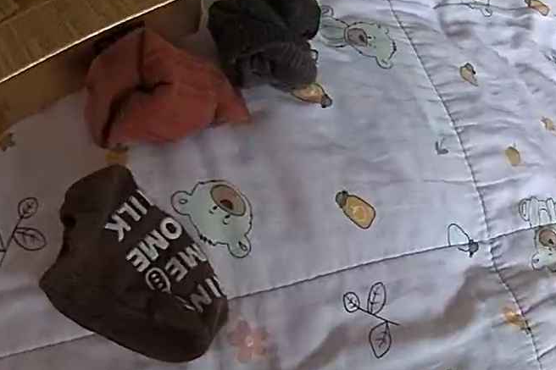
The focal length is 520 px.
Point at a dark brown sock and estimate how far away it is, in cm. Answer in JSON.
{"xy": [131, 275], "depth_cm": 22.4}
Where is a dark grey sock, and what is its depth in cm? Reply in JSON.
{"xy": [266, 29], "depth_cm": 23.3}
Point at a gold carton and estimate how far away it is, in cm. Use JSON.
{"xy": [67, 41], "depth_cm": 21.4}
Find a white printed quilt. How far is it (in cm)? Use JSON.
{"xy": [397, 215], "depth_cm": 27.0}
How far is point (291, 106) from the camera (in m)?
0.274
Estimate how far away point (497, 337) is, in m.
0.263
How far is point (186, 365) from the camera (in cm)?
22.7
